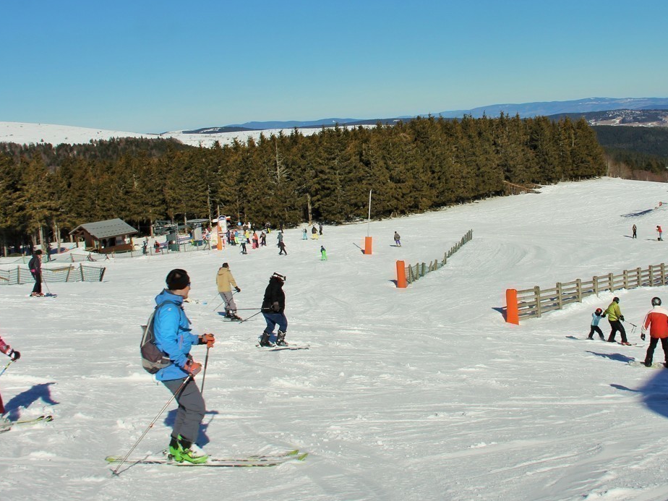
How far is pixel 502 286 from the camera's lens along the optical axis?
2658 centimetres

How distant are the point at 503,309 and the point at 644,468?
15.6 meters

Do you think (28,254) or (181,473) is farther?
(28,254)

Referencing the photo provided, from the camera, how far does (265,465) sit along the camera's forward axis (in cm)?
621

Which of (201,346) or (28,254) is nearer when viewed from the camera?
(201,346)

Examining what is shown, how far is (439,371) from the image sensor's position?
1149 centimetres

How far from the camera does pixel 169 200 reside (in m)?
77.2

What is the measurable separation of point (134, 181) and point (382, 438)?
7708 cm

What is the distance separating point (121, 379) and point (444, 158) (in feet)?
229

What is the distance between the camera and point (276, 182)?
235 feet

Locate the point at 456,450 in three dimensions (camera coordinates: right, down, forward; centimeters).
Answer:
(125, 204, 679)

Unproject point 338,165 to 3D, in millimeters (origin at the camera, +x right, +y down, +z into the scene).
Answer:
(520, -8511, 68208)

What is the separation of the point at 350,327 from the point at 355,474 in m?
10.6

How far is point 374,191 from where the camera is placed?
6853 cm

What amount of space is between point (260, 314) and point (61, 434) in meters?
11.1

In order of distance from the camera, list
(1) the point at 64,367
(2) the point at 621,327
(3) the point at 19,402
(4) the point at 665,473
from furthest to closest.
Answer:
(2) the point at 621,327, (1) the point at 64,367, (3) the point at 19,402, (4) the point at 665,473

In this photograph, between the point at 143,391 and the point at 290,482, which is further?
the point at 143,391

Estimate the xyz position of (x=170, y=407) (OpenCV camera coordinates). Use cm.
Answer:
(-200, 193, 843)

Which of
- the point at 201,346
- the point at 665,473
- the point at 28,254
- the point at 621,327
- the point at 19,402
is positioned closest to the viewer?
the point at 665,473

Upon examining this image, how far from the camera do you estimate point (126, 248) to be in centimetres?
6118

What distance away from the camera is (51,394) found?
9027 mm

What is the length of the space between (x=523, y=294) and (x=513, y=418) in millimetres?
16431

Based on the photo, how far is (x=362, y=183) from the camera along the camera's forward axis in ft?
224
